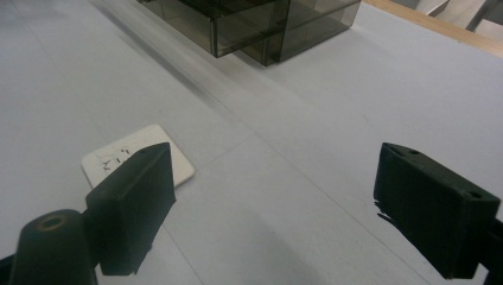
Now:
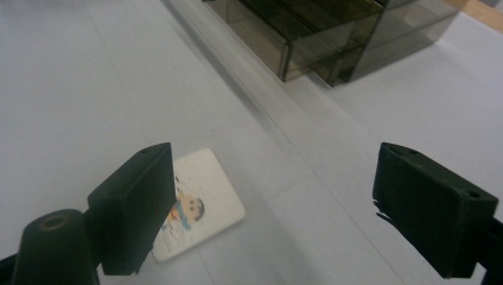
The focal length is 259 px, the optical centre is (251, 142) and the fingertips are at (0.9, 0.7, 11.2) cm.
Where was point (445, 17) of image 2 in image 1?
[350, 4]
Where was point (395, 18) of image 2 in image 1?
[305, 6]
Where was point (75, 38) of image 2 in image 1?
[18, 51]
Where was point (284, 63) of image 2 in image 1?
[213, 40]
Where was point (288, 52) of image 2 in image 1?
[214, 28]
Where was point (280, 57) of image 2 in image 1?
[209, 37]
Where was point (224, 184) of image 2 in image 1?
[173, 150]
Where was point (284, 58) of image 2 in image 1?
[212, 35]
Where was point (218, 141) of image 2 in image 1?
[166, 119]
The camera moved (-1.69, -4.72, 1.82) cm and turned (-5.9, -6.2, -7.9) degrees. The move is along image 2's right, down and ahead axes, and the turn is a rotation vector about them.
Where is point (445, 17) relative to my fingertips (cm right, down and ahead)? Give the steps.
Match in image 1: (350, 4)
Lens distortion: small
Corrected for the turn = (350, 4) rotated by (5.9, 6.2, 7.9) degrees = (414, -22)
Shift in y = -22 - 17 = -39 px
Pixels from centre = -22 - 142 = -164 px
Depth = (focal length · move down - pixels from centre · move ahead) / shift = (259 · (-4.72) - (-164) · 1.82) / (-39) = (-1222.48 - (-298.48)) / (-39) = -924 / (-39) = 23.7 cm
Right of the camera ≈ 18.0 cm
Down from the camera ≈ -11.5 cm
Offset = (right, down, depth) - fingertips = (18.0, -11.5, 23.7) - (0.9, 0.7, 11.2) = (17.1, -12.2, 12.5) cm
Between the fingers? no
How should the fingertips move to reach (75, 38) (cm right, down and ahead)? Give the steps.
Match in image 1: (18, 51)
Lens distortion: small
Corrected for the turn = (18, 51) rotated by (5.9, 6.2, 7.9) degrees = (71, 0)
Shift in y = 0 - 38 = -38 px
Pixels from centre = 0 - 142 = -142 px
Depth = (focal length · move down - pixels from centre · move ahead) / shift = (259 · (-4.72) - (-142) · 1.82) / (-38) = (-1222.48 - (-258.44)) / (-38) = -964.04 / (-38) = 25.4 cm
Right of the camera ≈ -17.5 cm
Down from the camera ≈ -10.2 cm
Offset = (right, down, depth) - fingertips = (-17.5, -10.2, 25.4) - (0.9, 0.7, 11.2) = (-18.4, -10.9, 14.2) cm
Between the fingers? no
